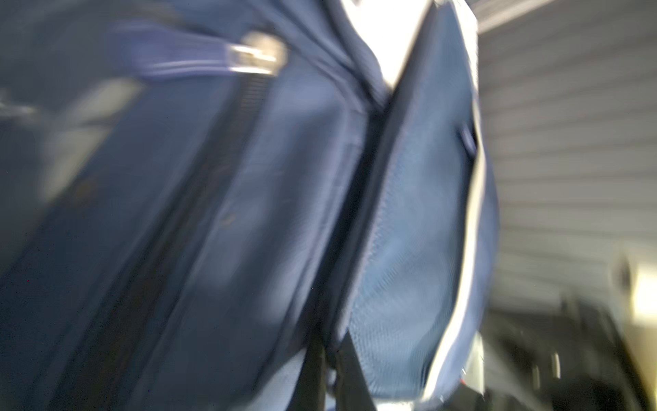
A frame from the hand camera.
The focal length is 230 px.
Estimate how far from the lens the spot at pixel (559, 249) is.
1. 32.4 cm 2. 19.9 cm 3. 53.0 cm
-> 3
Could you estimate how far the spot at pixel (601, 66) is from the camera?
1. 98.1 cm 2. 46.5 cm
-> 2
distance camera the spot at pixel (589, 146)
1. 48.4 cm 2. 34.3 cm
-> 1
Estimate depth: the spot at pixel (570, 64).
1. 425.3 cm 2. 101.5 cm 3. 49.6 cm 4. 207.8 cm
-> 3
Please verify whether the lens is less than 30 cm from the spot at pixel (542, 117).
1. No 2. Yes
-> 1
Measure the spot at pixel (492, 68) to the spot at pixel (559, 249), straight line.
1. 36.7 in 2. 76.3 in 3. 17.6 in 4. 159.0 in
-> 3
